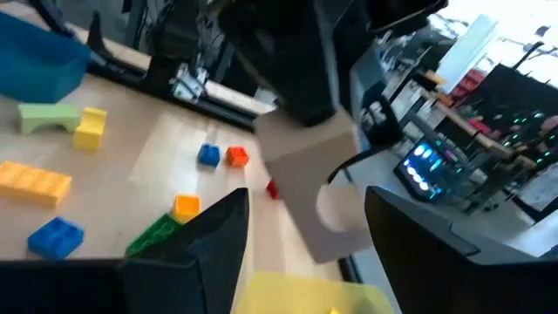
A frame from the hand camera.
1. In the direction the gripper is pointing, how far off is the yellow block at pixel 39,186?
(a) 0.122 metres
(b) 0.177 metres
(b) 0.177 metres
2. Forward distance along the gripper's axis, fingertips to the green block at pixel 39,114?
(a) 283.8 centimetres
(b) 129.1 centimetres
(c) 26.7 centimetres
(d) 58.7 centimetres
(c) 26.7 centimetres
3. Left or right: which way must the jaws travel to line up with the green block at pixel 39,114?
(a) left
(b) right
(a) left
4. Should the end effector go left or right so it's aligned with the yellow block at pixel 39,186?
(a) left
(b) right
(a) left
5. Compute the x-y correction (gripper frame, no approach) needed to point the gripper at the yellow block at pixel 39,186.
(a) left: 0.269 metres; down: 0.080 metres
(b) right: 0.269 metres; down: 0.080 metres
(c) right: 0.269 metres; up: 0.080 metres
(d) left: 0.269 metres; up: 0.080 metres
(a) left: 0.269 metres; down: 0.080 metres
